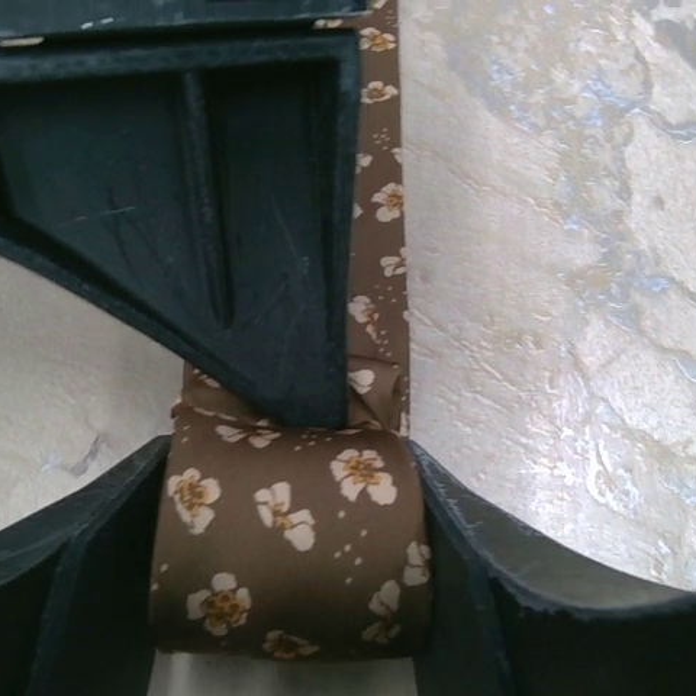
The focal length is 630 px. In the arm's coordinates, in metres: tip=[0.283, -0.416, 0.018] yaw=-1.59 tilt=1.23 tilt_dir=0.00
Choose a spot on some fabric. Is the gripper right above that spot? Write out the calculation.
Fabric: pixel (289, 564)
Going straight down, the gripper lands at: (285, 453)
Offset right in the image ≈ 0.005 m
Offset up in the image ≈ -0.027 m
Image right, in the arm's axes = (cos(yaw), sin(yaw)) = (cos(-1.59), sin(-1.59)) = (-0.019, -1.000)
Image up, in the arm's axes = (-sin(yaw), cos(yaw)) = (1.000, -0.019)
Move = offset right · image right + offset up · image up = 0.005 · (-0.019, -1.000) + (-0.027) · (1.000, -0.019) = (-0.027, -0.004) m
Target = tip + move = (0.283, -0.416) + (-0.027, -0.004) = (0.256, -0.420) m
Distance to move = √((-0.027)² + (-0.004)²) = 0.027 m
Lined up (within 0.02 m)? 0.027 ≥ 0.02, so no
